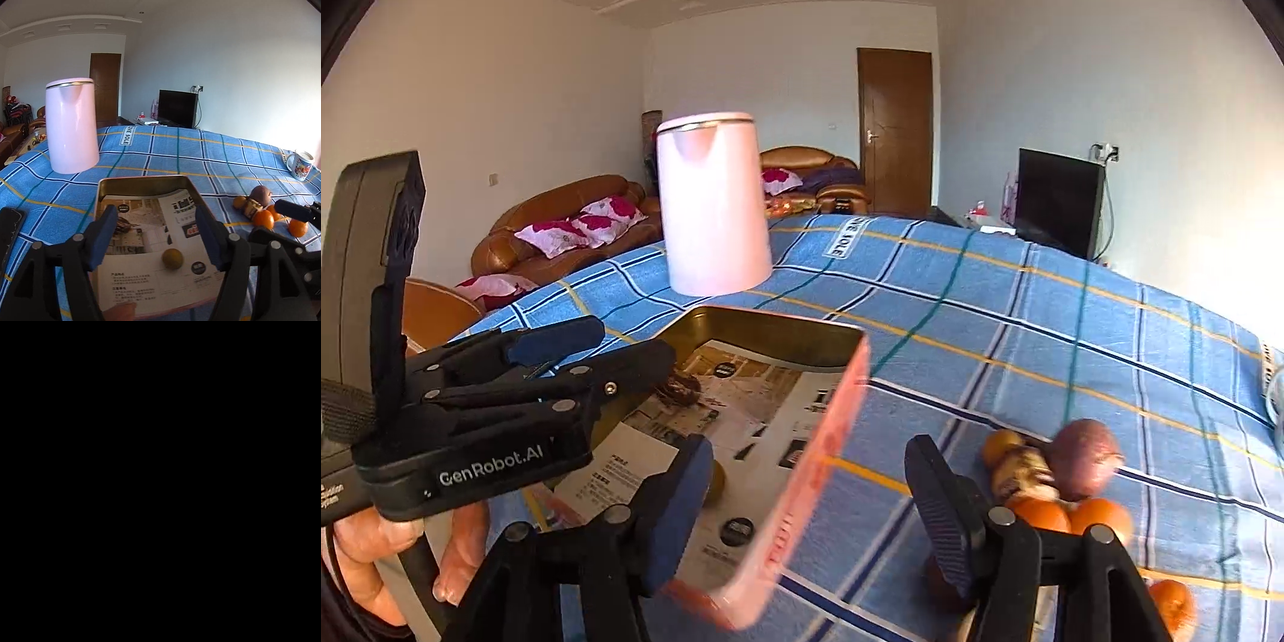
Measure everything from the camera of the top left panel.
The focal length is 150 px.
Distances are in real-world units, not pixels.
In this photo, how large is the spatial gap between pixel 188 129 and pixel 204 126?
1349 millimetres

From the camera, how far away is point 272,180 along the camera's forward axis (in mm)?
360

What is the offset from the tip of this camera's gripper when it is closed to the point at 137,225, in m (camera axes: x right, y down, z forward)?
(-0.029, 0.053, 0.077)

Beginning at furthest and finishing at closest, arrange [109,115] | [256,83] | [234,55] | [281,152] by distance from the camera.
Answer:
[109,115] > [234,55] > [256,83] > [281,152]

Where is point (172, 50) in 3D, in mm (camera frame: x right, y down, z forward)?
(194, -1743, 1914)

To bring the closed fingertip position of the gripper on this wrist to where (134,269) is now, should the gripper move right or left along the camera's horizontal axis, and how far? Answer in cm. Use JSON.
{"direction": "left", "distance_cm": 2.6}

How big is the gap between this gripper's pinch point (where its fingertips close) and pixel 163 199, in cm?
13.6

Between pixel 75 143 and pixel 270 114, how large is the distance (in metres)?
1.432

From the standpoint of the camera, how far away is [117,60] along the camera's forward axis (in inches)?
138.69

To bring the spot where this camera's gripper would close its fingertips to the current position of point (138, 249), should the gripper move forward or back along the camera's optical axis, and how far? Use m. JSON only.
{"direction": "forward", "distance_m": 0.039}

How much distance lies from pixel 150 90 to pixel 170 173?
2.688m

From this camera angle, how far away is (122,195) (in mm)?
254

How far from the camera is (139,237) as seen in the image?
0.605 ft

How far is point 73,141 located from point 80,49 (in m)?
4.296

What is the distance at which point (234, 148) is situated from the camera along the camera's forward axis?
46.8 centimetres

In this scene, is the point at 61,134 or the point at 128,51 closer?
the point at 61,134

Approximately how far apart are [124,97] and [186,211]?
421.6 centimetres

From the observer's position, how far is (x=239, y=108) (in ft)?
4.250

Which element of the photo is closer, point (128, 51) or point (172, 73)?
point (172, 73)

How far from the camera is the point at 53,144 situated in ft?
0.911

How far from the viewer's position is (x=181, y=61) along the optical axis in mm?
1825

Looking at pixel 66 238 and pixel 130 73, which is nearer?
pixel 66 238

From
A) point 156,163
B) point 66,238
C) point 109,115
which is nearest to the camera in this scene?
point 66,238

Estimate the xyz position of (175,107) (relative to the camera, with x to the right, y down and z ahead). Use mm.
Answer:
(190, -696, 1877)

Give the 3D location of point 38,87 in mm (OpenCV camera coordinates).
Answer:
(-3076, -1938, 2553)

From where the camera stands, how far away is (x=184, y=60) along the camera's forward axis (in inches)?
69.22

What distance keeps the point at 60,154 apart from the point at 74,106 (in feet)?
0.365
